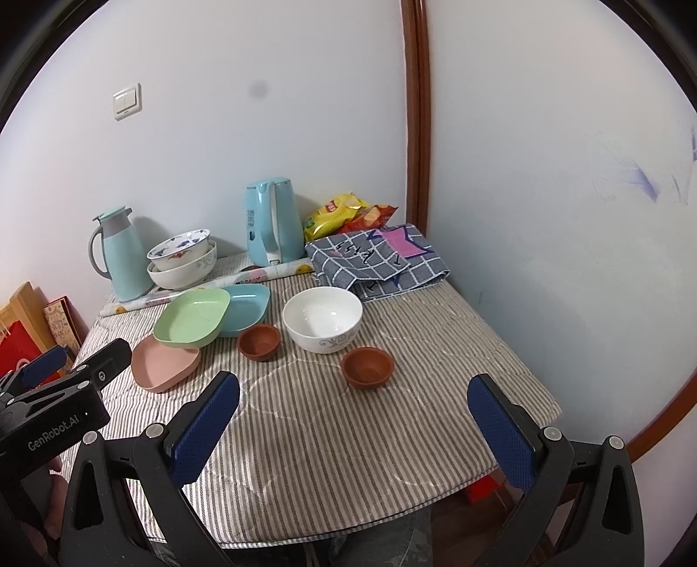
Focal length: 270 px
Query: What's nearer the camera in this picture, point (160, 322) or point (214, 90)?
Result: point (160, 322)
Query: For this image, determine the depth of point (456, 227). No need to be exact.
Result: ~26 in
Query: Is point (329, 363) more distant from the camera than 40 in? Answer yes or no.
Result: no
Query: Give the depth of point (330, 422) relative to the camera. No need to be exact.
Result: ~12 in
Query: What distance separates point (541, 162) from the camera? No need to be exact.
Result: ~14 in
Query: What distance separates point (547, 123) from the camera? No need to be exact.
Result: ~12 in
